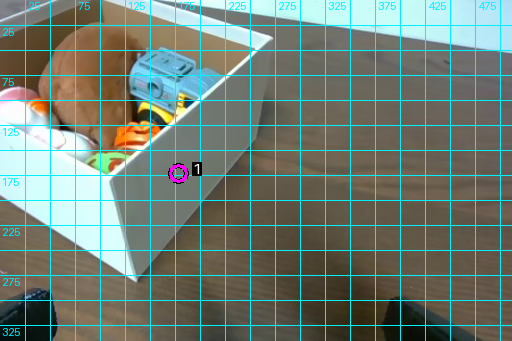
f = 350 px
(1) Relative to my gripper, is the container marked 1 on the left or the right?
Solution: Left.
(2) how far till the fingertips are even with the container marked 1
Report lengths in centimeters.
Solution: 13.7 cm.
